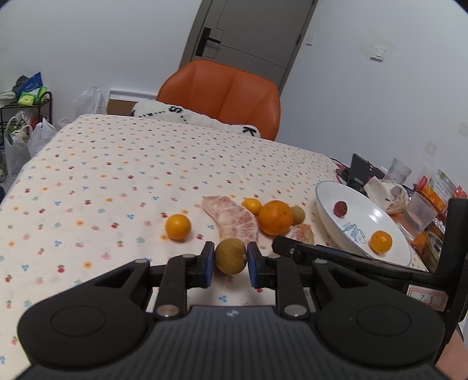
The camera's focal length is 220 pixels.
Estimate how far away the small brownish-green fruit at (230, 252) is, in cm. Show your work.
Physical size ≈ 2.6 cm
Edge pixels: (230, 238), (231, 275)
Size in the image = √((231 - 230)² + (275 - 238)²) = 37 px
Distance from the camera = focal length × physical size / size in the image = 220 × 2.6 / 37 = 15.5 cm
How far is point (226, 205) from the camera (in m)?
0.251
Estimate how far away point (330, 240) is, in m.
0.289
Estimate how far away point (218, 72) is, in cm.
77.1
